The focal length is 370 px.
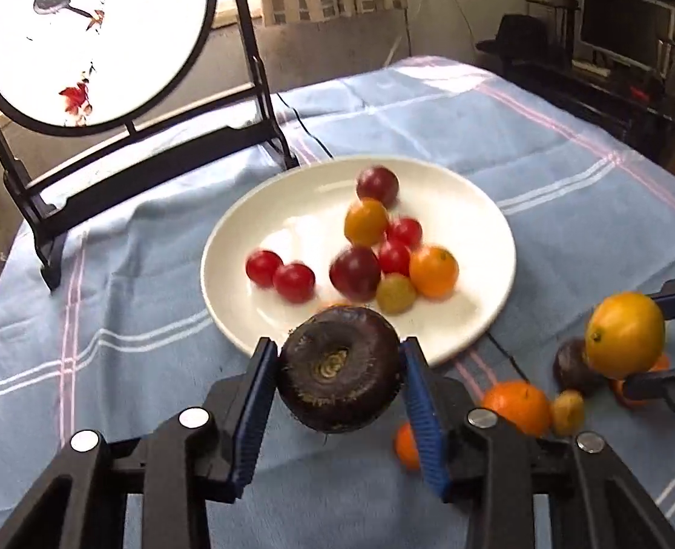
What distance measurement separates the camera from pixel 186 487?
0.057 meters

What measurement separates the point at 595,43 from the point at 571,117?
110.2cm

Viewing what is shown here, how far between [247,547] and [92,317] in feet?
0.853

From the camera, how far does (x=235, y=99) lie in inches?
16.14

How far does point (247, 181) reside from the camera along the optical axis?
450mm

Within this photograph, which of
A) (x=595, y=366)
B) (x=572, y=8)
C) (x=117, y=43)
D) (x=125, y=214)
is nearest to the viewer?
(x=595, y=366)

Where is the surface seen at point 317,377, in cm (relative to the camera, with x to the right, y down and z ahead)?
(-0.6, 3.1, 10.9)

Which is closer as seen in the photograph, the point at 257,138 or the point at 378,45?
the point at 257,138

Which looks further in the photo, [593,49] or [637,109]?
[593,49]

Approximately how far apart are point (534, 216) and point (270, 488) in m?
0.332

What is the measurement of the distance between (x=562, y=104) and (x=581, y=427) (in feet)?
3.635

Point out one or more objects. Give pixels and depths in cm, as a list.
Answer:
- white plate (487,245): 29.0 cm
- blue checked tablecloth (148,294): 32.6 cm

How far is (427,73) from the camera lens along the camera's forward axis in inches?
25.38

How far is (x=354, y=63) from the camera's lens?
1.088m

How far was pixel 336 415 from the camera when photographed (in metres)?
0.103

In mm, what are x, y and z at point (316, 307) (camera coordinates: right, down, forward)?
(-16, 25, 285)

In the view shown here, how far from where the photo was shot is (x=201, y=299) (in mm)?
316

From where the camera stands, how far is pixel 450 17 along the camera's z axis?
1057 mm
